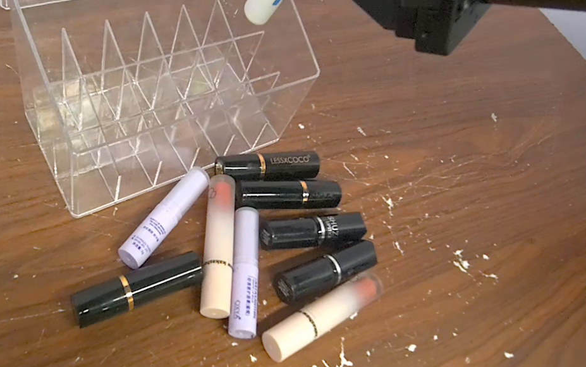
What's the range from the camera to pixel 58,303?
Answer: About 223 mm
Of the two, pixel 83,306 and pixel 427,352, which one is farther back?
Answer: Pixel 427,352
Give the depth of pixel 373,297 relative to the camera.
Answer: About 314 mm
Of the two, pixel 115,225 and pixel 382,259, which one is farther back?
Answer: Pixel 382,259
how far away is pixel 108,292 from the camera in this shot
Answer: About 222 mm
